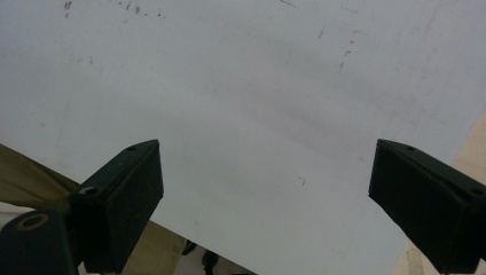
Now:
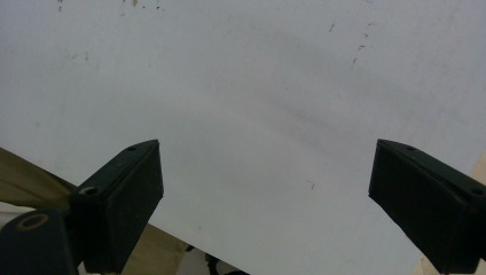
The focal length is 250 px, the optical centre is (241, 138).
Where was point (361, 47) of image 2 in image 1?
[348, 53]
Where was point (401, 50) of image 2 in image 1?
[384, 56]
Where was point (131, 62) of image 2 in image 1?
[133, 66]
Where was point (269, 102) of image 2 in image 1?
[263, 103]
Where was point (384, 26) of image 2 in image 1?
[368, 34]
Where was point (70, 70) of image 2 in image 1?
[75, 73]
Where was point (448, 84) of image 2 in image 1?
[427, 87]
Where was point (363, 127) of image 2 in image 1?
[351, 127]
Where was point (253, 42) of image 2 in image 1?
[248, 48]
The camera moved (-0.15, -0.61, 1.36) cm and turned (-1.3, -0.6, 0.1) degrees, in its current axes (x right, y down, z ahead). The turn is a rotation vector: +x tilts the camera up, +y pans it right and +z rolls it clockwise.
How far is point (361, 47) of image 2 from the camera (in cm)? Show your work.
Same point in image 1: (348, 53)
Lens distortion: small
With the camera's turn undone = (348, 53) rotated by (1.3, 0.6, -0.1) degrees = (352, 46)
Parallax in x = 352 − 361 = -9 px, too small to triangulate
Depth by eye ≈ 19.3 cm
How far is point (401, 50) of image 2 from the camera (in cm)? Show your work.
Same point in image 1: (384, 56)
Lens distortion: small
With the camera's turn undone = (384, 56) rotated by (1.3, 0.6, -0.1) degrees = (388, 49)
Parallax in x = 388 − 401 = -13 px
Pixels from centre = 388 − 241 = 147 px
Depth = (focal length × move right − pixels from centre × move ahead) / parallax = (250 × (-0.15) − 147 × 1.36) / (-13) = (-37.5 − 199.92) / (-13) = -237.42 / (-13) = 18.3 cm
